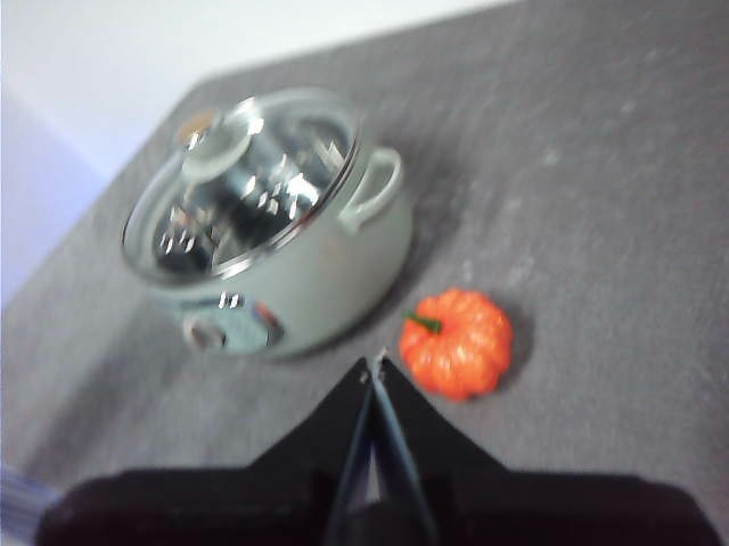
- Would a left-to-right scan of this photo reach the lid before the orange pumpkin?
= yes
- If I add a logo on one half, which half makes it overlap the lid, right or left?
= left
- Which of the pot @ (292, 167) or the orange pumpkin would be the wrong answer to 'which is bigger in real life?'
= the orange pumpkin
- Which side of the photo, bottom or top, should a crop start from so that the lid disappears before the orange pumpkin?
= top
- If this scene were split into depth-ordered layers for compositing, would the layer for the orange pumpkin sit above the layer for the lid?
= yes
